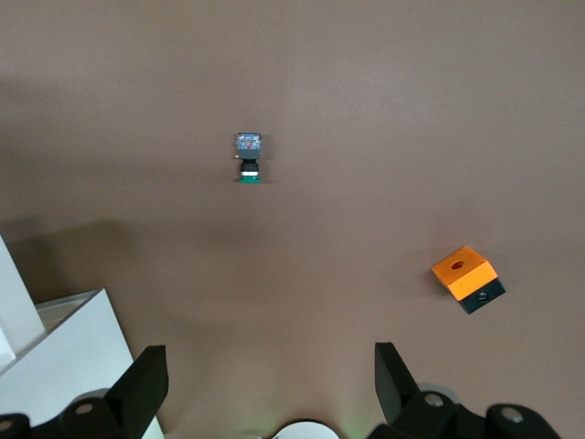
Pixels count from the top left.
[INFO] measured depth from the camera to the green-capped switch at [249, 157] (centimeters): 55
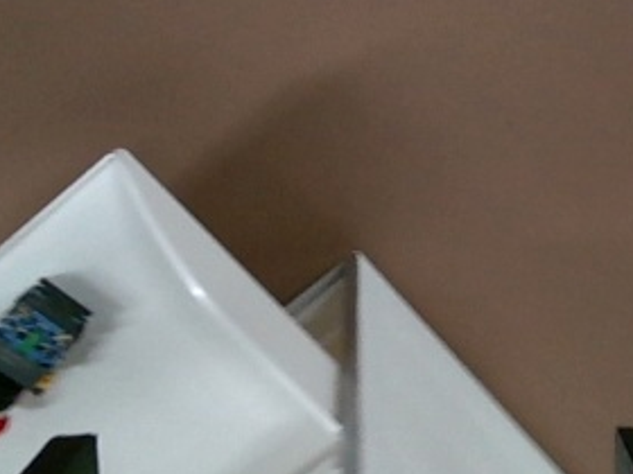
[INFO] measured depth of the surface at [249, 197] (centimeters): 61
